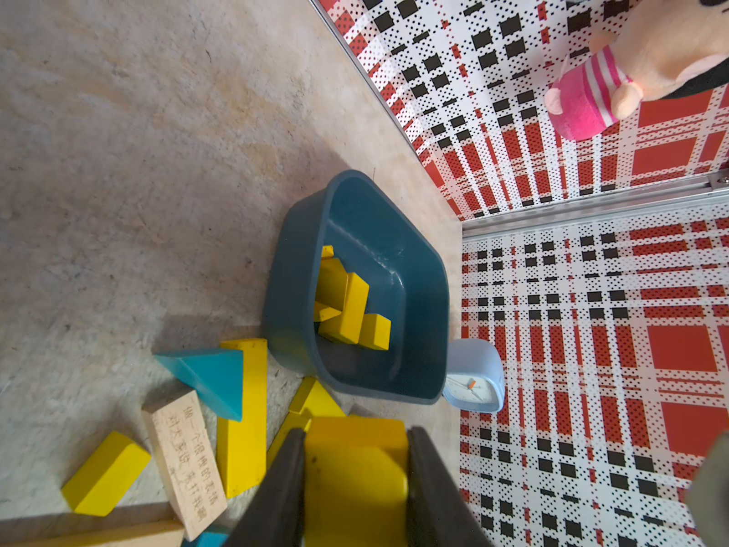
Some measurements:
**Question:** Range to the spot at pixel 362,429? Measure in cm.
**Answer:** About 8.7 cm

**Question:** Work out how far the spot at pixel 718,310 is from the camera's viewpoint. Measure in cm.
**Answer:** About 51.5 cm

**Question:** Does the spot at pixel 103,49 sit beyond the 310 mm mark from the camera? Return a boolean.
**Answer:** False

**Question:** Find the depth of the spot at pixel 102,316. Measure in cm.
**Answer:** About 15.8 cm

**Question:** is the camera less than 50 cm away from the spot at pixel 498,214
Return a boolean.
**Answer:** False

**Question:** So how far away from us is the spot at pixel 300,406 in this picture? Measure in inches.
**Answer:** About 9.8 in

